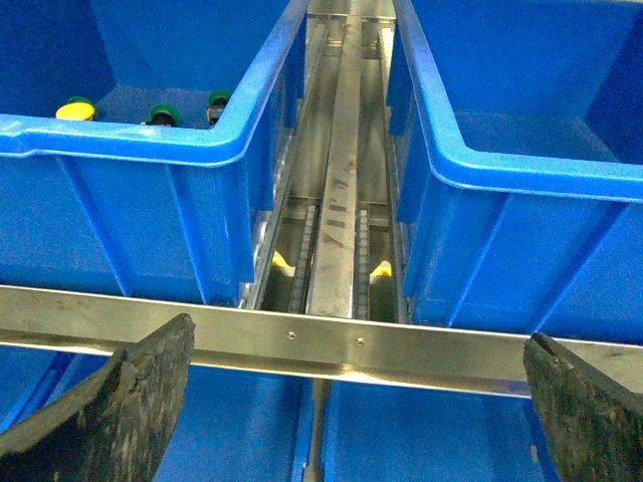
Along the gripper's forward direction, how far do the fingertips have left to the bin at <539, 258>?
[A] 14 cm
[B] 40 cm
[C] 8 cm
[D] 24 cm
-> A
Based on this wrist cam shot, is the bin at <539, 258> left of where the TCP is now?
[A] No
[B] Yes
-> A
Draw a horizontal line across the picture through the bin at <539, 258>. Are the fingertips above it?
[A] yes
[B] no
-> B
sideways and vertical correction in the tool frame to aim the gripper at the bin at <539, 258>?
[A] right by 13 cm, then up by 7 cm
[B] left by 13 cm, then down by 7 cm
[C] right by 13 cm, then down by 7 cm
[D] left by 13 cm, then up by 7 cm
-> C
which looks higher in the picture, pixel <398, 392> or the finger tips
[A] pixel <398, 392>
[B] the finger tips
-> B
